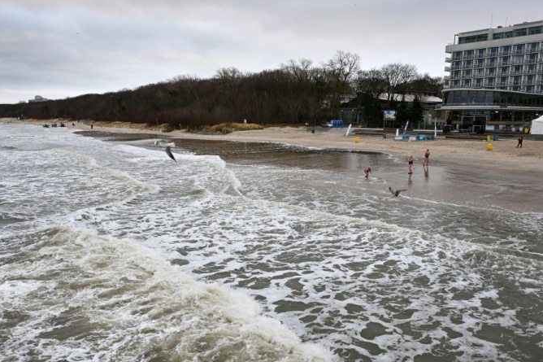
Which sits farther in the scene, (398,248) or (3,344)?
(398,248)

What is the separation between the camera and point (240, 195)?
49.9ft

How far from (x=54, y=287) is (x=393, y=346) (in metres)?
5.37

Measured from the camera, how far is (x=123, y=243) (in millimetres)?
9018

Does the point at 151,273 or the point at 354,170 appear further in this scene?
the point at 354,170

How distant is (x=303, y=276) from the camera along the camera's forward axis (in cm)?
758

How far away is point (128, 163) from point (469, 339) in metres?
23.6

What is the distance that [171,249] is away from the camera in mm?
8913

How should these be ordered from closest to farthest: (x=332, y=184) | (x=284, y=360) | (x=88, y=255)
(x=284, y=360) < (x=88, y=255) < (x=332, y=184)

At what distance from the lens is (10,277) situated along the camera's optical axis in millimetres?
6854

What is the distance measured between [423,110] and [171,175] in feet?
195

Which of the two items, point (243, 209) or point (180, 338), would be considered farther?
point (243, 209)

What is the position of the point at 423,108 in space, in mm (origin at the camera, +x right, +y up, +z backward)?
(28145, 13279, -78785)

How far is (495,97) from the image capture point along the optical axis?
77152 millimetres

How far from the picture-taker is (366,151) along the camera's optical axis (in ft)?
120

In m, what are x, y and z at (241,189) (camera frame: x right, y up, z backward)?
(-1.27, -0.38, -16.59)

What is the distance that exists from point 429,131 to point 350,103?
21.3 metres

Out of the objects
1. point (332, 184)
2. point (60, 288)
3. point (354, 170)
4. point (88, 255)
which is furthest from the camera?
point (354, 170)

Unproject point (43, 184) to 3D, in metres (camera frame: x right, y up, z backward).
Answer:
(-9.90, -0.14, -17.10)

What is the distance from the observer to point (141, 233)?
10.0m

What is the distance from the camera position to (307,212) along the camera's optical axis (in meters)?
12.5

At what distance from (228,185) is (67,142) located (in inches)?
1489

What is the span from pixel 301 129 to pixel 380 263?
58.3 meters
